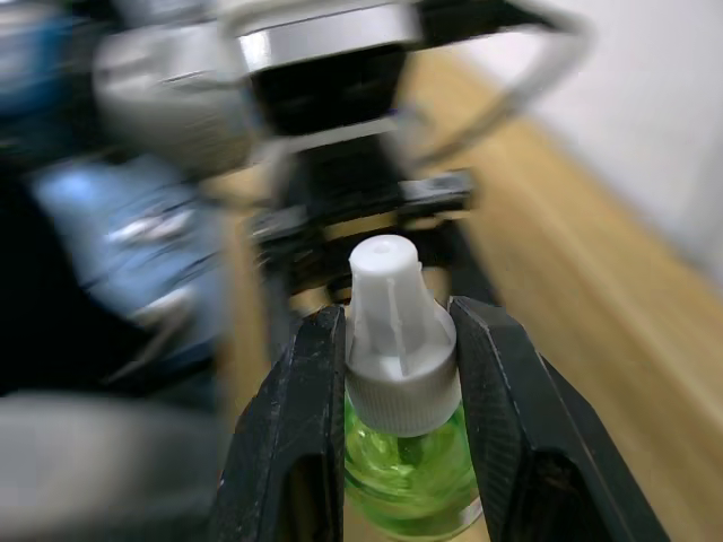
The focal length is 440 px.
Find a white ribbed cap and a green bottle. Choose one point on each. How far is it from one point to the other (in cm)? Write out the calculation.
White ribbed cap: at (402, 381), depth ≈ 8.6 cm
Green bottle: at (410, 480), depth ≈ 10.2 cm
Gap across the image ≈ 2.7 cm
Depth gap = 10.2 - 8.6 = 1.6 cm
Straight-line distance = sqrt(gap across the image^2 + depth gap^2) = sqrt(2.7^2 + 1.6^2) = 3.1 cm
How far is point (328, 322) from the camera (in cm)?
8.7
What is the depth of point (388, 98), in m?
0.13
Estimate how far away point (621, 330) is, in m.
0.25
